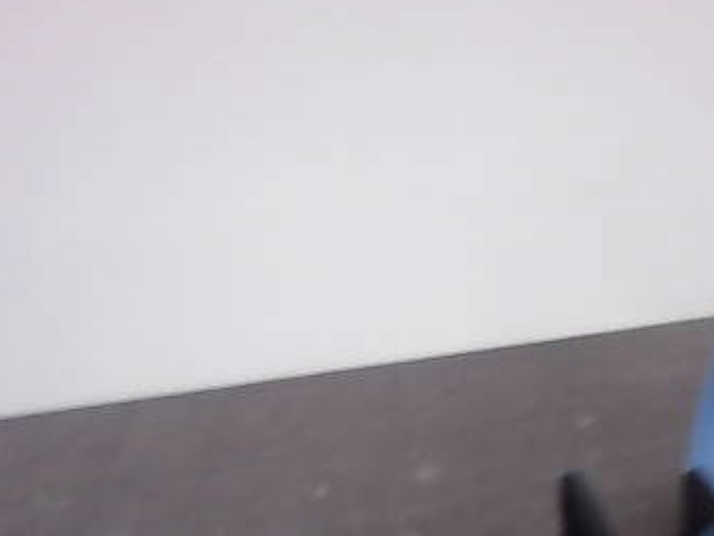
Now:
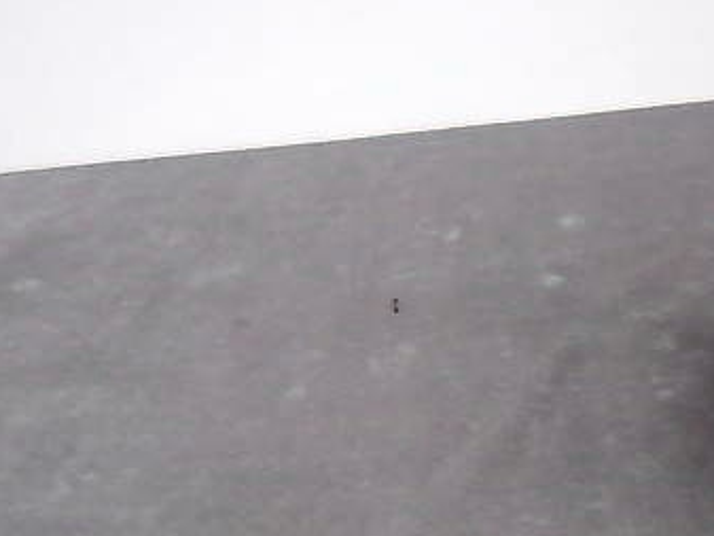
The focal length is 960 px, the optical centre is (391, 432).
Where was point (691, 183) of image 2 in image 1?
[530, 429]
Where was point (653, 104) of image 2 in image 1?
[497, 345]
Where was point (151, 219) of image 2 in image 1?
[39, 482]
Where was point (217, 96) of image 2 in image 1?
[101, 355]
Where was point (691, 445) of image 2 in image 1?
out of view
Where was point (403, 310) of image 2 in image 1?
out of view
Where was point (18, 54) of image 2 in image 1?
out of view
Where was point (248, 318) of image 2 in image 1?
out of view
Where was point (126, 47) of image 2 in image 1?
[13, 318]
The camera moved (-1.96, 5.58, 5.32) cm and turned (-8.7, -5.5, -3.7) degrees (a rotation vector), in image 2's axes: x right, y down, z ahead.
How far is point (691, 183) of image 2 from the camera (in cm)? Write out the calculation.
Match in image 1: (530, 429)
Lens distortion: small
Without the rotation = (530, 429) rotated by (8.7, 5.5, 3.7) degrees = (633, 293)
Parallax in y = 293 - 183 = 110 px
Pixels from centre = 293 - 432 = -139 px
Depth = (focal length × move down - pixels from centre × move ahead) / parallax = (960 × 5.58 - (-139) × 5.32) / 110 = (5356.8 - (-739.48)) / 110 = 6096.28 / 110 = 55.4 cm
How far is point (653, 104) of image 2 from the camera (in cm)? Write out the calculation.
Match in image 1: (497, 345)
Lens distortion: small
Without the rotation = (497, 345) rotated by (8.7, 5.5, 3.7) degrees = (606, 203)
Parallax in y = 203 - 104 = 99 px
Pixels from centre = 203 - 432 = -229 px
Depth = (focal length × move down - pixels from centre × move ahead) / parallax = (960 × 5.58 - (-229) × 5.32) / 99 = (5356.8 - (-1218.28)) / 99 = 6575.08 / 99 = 66.4 cm
